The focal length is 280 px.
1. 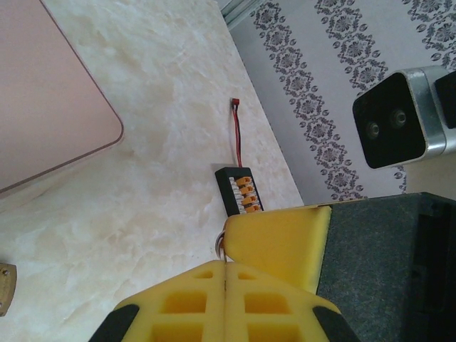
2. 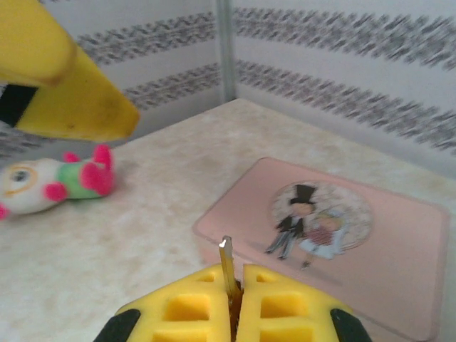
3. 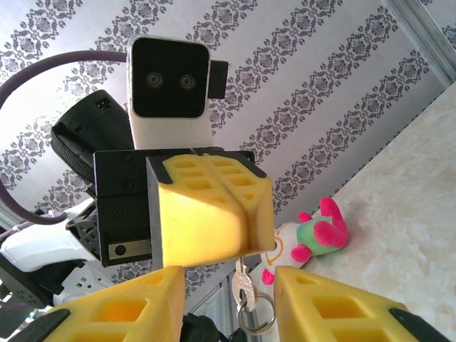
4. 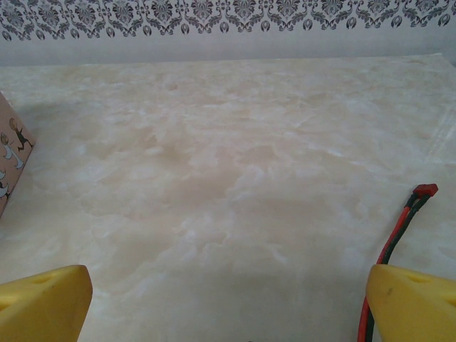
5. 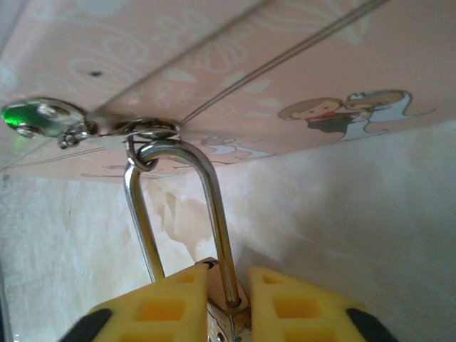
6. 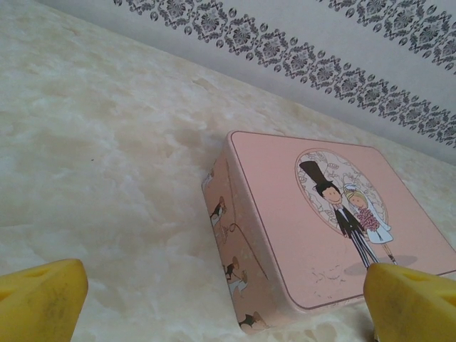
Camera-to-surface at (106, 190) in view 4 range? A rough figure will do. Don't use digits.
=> Twenty-five centimetres
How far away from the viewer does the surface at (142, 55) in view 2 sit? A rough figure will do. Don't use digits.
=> Sixty-eight centimetres
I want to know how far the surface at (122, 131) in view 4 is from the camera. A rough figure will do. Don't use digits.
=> Thirty-one centimetres
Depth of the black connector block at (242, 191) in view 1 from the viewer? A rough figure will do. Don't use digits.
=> Forty centimetres
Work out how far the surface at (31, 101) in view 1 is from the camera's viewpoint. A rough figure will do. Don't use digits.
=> Fourteen centimetres
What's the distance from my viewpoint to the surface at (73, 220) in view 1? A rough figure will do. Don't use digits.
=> Twenty-two centimetres
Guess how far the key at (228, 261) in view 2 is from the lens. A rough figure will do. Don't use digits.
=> Seven centimetres
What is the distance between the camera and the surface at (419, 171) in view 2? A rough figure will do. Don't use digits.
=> Fifty centimetres
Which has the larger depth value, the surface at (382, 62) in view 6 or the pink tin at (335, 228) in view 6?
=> The surface at (382, 62) in view 6
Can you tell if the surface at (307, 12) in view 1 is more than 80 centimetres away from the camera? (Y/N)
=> N
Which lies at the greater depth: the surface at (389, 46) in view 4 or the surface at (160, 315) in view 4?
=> The surface at (389, 46) in view 4
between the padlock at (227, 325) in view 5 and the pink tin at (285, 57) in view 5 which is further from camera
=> The padlock
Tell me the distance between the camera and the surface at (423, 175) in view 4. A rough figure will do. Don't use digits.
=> Twenty-four centimetres
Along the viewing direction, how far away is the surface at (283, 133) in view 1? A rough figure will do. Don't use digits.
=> Sixty-seven centimetres
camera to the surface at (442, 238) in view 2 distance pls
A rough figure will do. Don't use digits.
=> Twenty-eight centimetres
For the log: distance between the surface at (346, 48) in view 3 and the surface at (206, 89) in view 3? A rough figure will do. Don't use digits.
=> Sixty-three centimetres
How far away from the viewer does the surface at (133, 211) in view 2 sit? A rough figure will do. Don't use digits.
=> Forty-eight centimetres
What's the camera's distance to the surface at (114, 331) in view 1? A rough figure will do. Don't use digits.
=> Five centimetres
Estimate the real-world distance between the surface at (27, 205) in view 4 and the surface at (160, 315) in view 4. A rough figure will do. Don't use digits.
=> Sixteen centimetres
